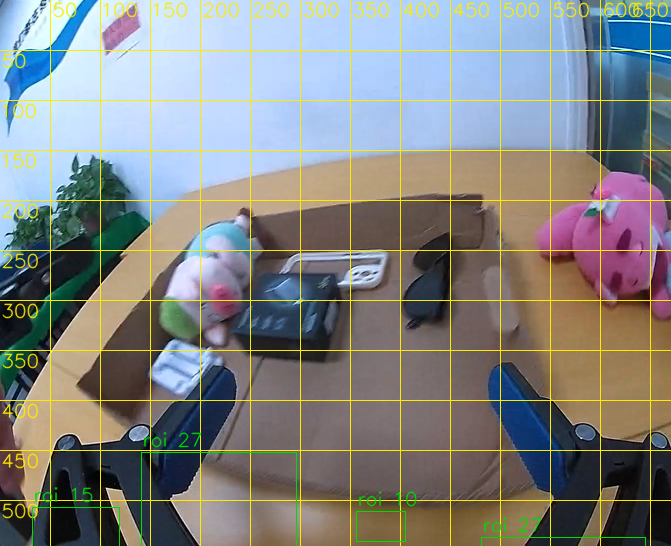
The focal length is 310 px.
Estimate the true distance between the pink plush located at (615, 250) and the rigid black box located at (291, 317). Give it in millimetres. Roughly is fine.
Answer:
It comes to 370 mm.
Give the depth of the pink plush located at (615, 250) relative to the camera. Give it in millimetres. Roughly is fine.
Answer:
231 mm, roughly.
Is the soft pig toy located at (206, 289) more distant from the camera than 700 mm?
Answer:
No.
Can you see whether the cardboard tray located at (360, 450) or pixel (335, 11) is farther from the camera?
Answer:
My answer is pixel (335, 11).
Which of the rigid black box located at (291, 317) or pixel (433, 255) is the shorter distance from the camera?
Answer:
Pretty sure it's the rigid black box located at (291, 317).
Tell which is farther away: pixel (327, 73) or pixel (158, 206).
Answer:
That would be pixel (158, 206).
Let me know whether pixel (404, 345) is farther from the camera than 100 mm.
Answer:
Yes.
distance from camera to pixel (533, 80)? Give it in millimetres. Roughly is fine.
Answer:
The depth is 579 mm.
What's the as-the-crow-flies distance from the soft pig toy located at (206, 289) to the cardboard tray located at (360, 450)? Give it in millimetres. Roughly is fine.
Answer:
Approximately 249 mm.
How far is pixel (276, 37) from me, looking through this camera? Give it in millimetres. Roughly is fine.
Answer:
I'd say 660 mm.
